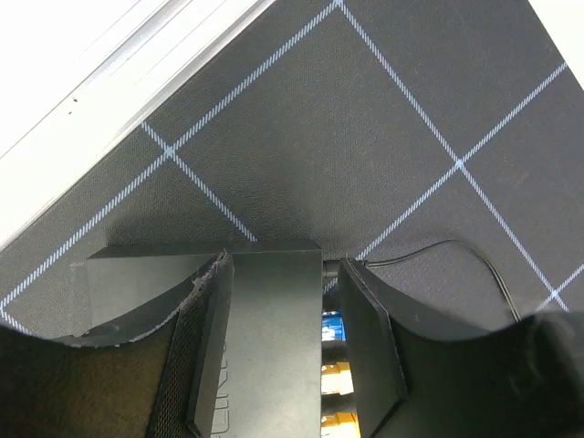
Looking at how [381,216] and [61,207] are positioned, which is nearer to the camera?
[61,207]

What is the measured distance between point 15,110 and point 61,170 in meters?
0.030

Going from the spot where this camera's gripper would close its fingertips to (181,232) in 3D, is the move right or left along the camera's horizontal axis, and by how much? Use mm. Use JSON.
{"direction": "left", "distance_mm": 51}

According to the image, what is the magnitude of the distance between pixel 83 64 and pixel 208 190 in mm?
77

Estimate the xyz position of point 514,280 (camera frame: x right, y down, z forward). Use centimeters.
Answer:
(13.1, 3.5, 21.0)

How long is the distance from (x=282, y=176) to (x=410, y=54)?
90 millimetres

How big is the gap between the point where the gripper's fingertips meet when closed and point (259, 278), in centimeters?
1.2

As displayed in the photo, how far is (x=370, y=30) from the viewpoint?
0.176 metres

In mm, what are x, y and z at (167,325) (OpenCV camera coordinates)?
(-27, 23, 78)

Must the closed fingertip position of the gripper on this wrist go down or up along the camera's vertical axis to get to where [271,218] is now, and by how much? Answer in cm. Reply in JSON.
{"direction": "up", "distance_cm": 1.9}

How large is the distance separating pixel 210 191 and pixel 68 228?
0.067 metres

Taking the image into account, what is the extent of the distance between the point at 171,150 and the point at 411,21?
13.6cm

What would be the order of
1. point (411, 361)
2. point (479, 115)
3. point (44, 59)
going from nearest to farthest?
1. point (411, 361)
2. point (44, 59)
3. point (479, 115)

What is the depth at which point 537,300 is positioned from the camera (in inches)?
8.44

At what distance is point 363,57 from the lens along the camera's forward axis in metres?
0.177

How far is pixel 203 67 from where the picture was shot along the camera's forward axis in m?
0.166

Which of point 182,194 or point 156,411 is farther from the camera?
point 182,194

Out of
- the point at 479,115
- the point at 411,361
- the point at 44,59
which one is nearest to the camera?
the point at 411,361

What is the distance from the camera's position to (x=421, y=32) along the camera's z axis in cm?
18.1

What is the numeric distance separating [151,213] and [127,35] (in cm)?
8.1

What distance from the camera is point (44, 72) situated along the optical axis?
154 mm

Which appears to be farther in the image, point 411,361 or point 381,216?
point 381,216

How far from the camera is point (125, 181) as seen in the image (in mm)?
166

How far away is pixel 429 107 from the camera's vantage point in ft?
0.612

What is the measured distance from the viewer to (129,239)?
170 mm

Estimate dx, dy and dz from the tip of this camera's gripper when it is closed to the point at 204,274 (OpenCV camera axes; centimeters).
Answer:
(-2.6, 0.0, -2.8)

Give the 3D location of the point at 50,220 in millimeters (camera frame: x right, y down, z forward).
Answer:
(-111, 0, 163)
